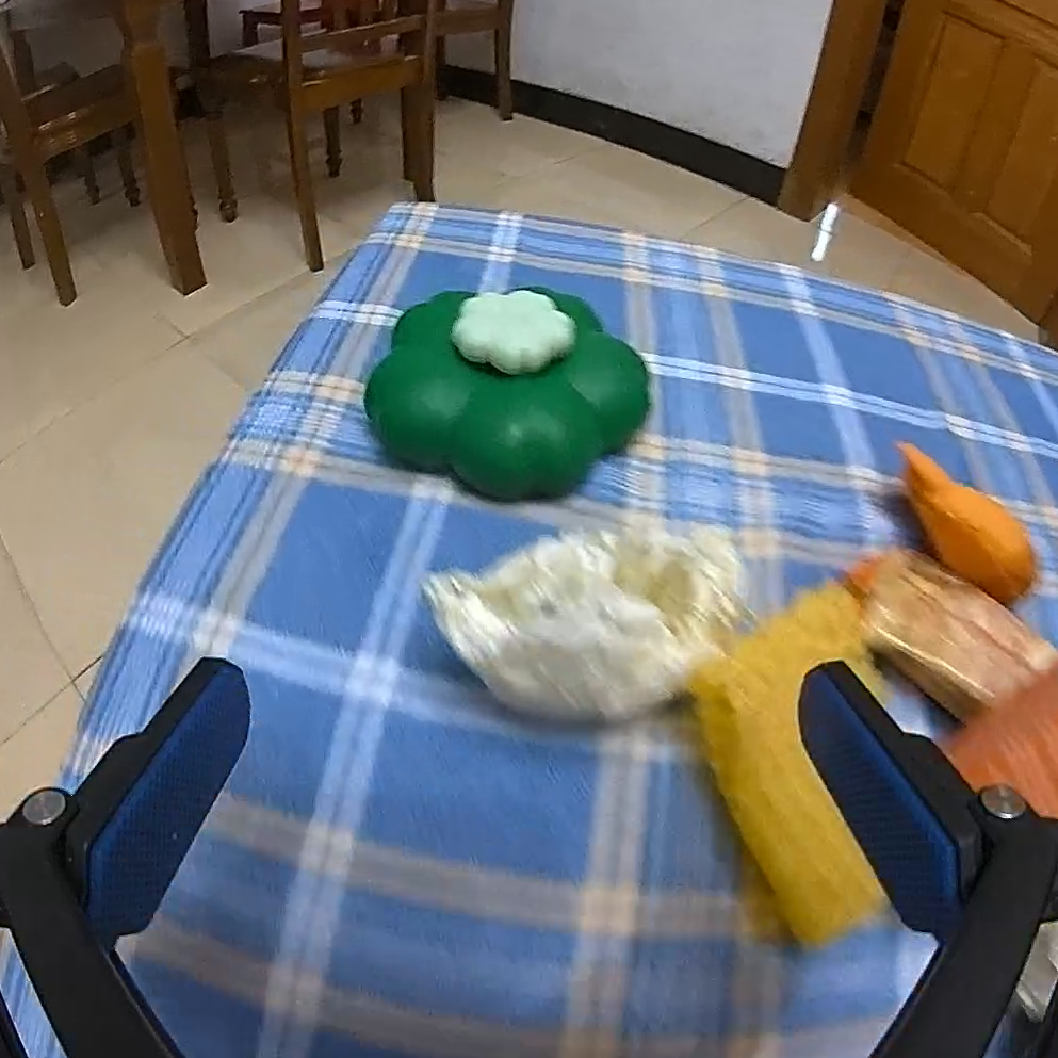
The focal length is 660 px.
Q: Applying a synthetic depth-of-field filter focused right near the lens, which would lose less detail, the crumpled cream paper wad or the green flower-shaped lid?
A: the crumpled cream paper wad
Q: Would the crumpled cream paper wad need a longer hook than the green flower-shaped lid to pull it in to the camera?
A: no
